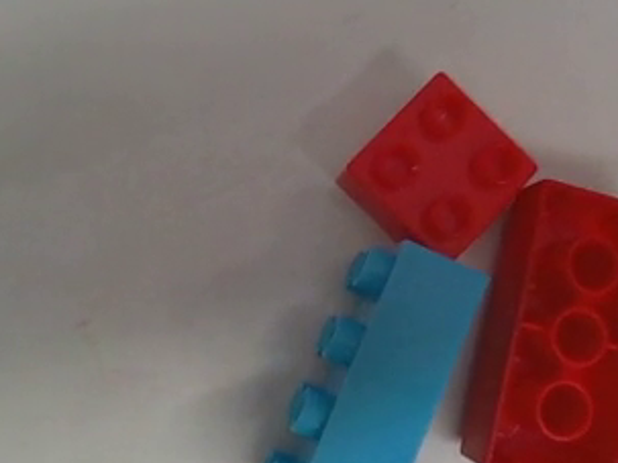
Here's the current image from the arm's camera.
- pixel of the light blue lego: <378, 404>
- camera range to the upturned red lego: 17 cm
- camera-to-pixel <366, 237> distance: 19 cm
